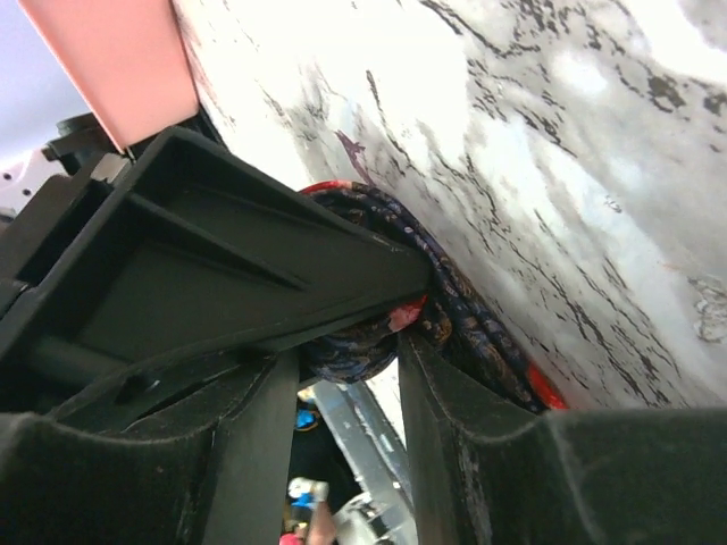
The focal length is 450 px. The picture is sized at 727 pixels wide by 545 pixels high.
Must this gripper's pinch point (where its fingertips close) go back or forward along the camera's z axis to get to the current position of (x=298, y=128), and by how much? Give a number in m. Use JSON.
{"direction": "forward", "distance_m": 0.042}

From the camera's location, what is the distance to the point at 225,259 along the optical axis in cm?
11.4

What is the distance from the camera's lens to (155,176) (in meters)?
0.111

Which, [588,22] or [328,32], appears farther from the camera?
[328,32]

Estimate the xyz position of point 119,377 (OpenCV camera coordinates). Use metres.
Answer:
(-0.049, 0.020, 0.088)

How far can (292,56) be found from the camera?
0.518 ft

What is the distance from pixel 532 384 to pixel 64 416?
0.335 feet

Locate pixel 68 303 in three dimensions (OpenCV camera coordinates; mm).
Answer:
(-64, 6, 95)

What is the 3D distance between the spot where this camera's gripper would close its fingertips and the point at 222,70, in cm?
20.5

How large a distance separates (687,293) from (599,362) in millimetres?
29

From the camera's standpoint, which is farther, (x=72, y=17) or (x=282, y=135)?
(x=72, y=17)

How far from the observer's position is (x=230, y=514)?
0.232ft

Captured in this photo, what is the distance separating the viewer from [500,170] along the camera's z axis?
3.47 inches

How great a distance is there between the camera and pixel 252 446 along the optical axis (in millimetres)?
84

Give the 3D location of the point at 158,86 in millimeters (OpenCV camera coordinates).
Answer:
(-174, -157, 370)

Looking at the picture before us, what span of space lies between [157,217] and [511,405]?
9.0cm

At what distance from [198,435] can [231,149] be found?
35.1 centimetres

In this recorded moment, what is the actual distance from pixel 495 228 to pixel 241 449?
0.223 feet

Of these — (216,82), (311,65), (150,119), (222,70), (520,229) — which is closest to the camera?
(520,229)

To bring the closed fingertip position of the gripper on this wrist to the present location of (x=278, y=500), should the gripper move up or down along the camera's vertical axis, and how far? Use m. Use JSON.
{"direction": "down", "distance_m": 0.035}

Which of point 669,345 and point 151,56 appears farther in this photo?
point 151,56

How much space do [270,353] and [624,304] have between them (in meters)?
0.079

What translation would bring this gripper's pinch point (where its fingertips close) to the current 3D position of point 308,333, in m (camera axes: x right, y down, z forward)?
(-0.009, -0.005, -0.037)

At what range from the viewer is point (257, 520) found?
8.7 centimetres

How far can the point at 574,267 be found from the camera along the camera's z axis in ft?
0.271

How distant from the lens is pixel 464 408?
3.10 inches

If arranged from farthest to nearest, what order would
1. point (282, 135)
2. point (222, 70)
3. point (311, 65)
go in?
point (222, 70) → point (282, 135) → point (311, 65)
